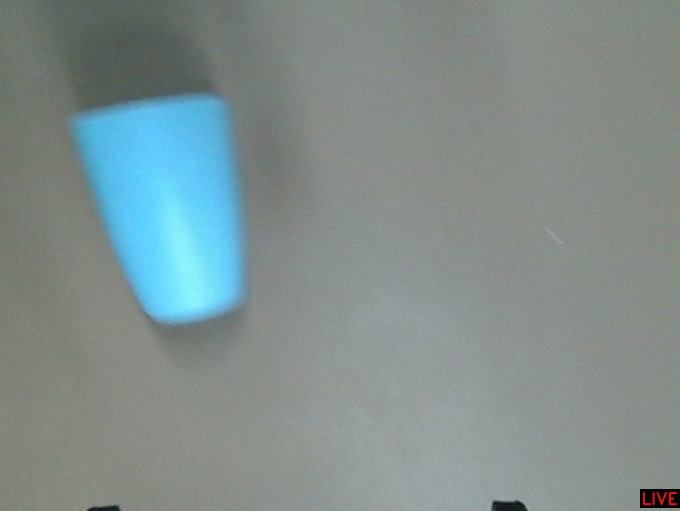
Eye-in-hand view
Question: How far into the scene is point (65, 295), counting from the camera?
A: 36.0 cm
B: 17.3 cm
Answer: A: 36.0 cm

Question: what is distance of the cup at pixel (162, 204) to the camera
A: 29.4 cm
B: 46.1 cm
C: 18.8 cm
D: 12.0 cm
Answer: A: 29.4 cm

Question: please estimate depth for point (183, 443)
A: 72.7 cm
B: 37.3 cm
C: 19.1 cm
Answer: B: 37.3 cm

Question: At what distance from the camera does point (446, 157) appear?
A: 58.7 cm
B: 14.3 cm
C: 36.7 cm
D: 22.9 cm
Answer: C: 36.7 cm

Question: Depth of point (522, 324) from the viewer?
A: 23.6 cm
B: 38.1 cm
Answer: B: 38.1 cm

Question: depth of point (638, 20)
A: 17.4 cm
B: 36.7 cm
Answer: B: 36.7 cm

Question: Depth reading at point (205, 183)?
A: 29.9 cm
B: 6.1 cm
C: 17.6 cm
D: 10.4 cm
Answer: A: 29.9 cm

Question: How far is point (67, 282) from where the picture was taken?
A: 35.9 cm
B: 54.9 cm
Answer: A: 35.9 cm

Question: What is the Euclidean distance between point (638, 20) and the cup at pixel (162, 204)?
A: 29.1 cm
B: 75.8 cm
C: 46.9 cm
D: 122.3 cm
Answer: A: 29.1 cm

